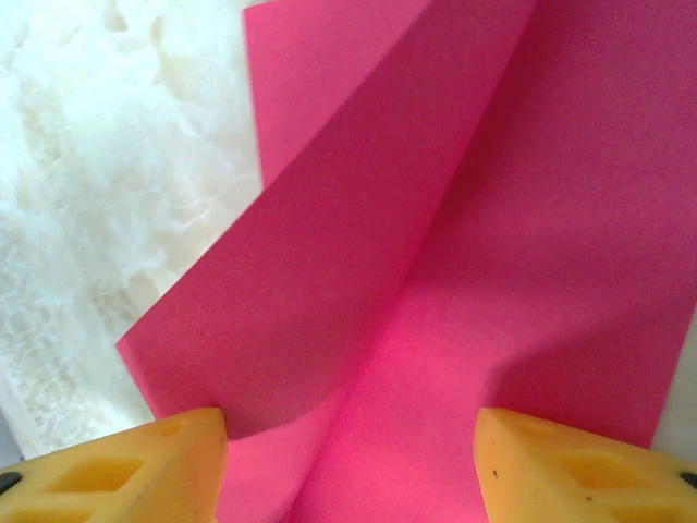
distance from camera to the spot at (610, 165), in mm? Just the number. 66
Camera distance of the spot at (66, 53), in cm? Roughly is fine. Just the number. 15
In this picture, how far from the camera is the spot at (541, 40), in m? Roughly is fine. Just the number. 0.07
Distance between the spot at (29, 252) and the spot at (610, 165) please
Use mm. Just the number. 295
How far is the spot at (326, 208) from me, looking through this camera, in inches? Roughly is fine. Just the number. 3
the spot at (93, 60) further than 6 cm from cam yes
